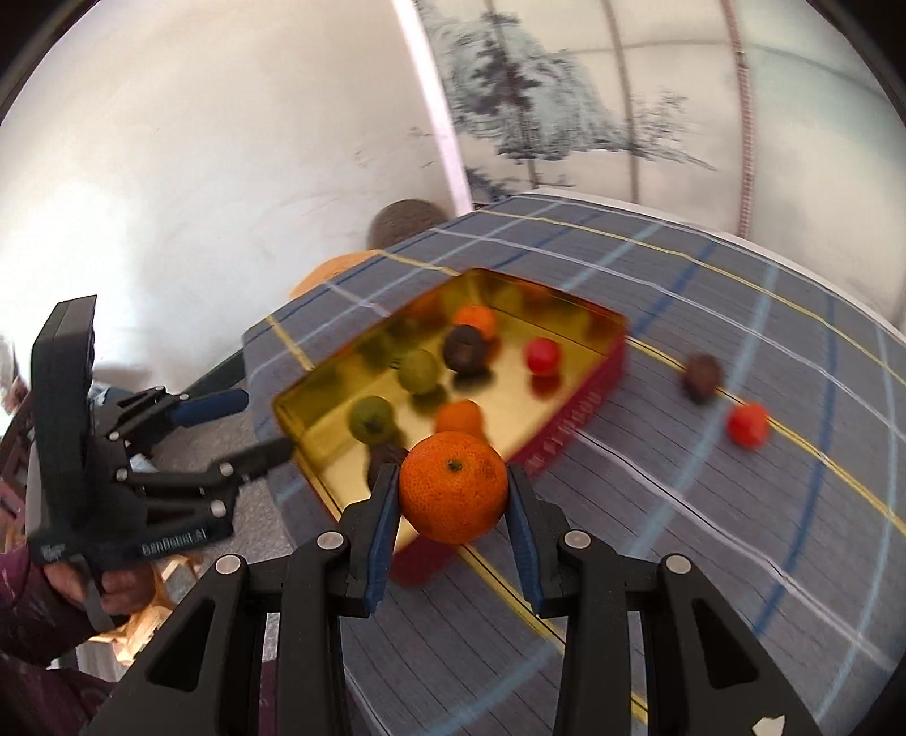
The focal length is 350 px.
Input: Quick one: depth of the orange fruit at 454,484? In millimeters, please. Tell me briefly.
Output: The distance between the lens and the orange fruit at 454,484 is 98 mm.
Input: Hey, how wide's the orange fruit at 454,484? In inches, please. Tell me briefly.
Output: To fit around the orange fruit at 454,484, the fingers should spread 1.3 in.
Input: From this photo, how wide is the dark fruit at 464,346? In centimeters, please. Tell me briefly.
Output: The breadth of the dark fruit at 464,346 is about 3.6 cm.
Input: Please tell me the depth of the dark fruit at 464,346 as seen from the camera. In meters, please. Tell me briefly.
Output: The range from the camera to the dark fruit at 464,346 is 0.279 m.
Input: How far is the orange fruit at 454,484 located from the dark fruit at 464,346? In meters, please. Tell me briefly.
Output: The orange fruit at 454,484 and the dark fruit at 464,346 are 0.191 m apart.
